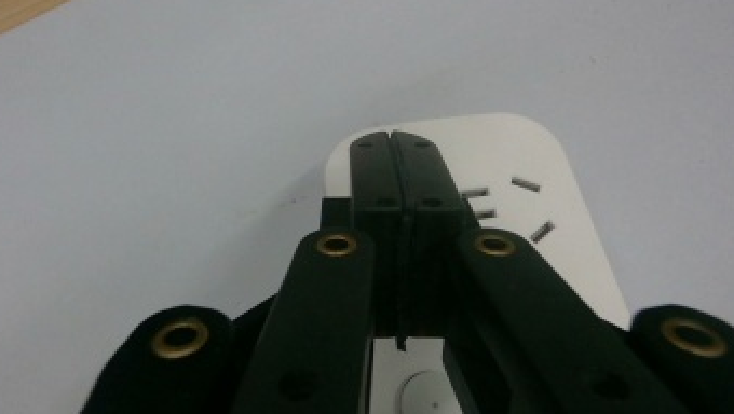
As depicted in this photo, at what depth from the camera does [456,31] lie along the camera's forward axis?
19.3 centimetres

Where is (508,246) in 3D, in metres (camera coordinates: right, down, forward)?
(0.023, 0.006, 0.077)

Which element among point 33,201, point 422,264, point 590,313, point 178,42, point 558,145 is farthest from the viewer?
point 178,42

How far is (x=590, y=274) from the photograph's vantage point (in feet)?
0.389

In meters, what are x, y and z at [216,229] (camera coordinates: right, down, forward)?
(-0.049, 0.007, 0.152)

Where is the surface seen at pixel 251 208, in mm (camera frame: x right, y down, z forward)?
(-38, 0, 155)

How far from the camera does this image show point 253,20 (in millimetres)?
194

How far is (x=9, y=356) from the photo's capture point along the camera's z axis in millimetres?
134

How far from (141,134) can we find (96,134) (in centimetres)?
1.7

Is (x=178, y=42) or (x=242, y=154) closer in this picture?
(x=242, y=154)

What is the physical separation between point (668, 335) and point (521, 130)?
84 millimetres

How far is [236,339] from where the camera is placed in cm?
6.3

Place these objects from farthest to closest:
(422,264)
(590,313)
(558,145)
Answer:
(558,145) > (422,264) > (590,313)

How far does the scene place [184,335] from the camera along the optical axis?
0.062m

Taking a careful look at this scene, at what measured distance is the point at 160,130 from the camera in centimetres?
16.9

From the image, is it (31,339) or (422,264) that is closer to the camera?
(422,264)

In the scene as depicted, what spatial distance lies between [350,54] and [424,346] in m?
0.127

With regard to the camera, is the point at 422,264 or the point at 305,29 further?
the point at 305,29

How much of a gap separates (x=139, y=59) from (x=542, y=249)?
0.166 metres

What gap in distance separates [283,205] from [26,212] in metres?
0.086

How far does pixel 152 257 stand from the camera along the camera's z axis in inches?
5.79

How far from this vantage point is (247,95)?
0.176 metres

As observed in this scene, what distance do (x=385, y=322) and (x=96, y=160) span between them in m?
0.130
